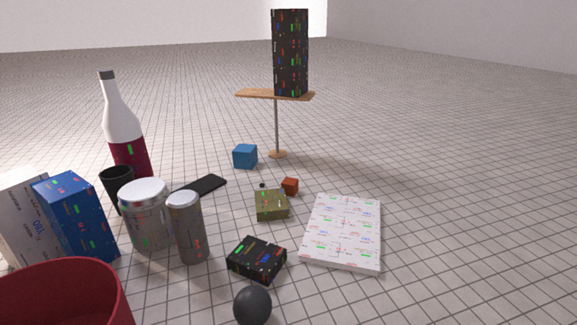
Question: What distance is the jar seen at (146, 213) from the camera at? A rough figure will do. Tell me briefly.
Answer: I'd say 51 centimeters.

Question: Say the depth of the spot at pixel (133, 186). A rough figure will do. Tell me briefly.
Answer: 54 centimeters or so.

Question: Which of these two is further from the camera: the spot at pixel (71, 80), the box seen at (24, 220)? Tell me briefly.
Answer: Probably the spot at pixel (71, 80).

Question: Tell me how far into the scene the spot at pixel (320, 238) sits, measured from the camera. A rough figure will do. Tell me briefly.
Answer: About 56 centimeters from the camera.

Question: Could you estimate how far the spot at pixel (29, 199) is from the camera? A rough figure will do. Tell me briefly.
Answer: Approximately 49 centimeters.

Question: what is distance between the spot at pixel (133, 186) and the jar seen at (146, 213)
A rough figure will do. Tell me briefly.
Answer: I'd say 7 centimeters.

Question: What is the depth value of the spot at pixel (529, 124)? A rough figure will do. Tell me briefly.
Answer: It's about 111 centimeters away.

Question: Camera-to-spot at pixel (37, 84) range? A rough figure will do. Tell me briefly.
Answer: It's roughly 194 centimeters from the lens.

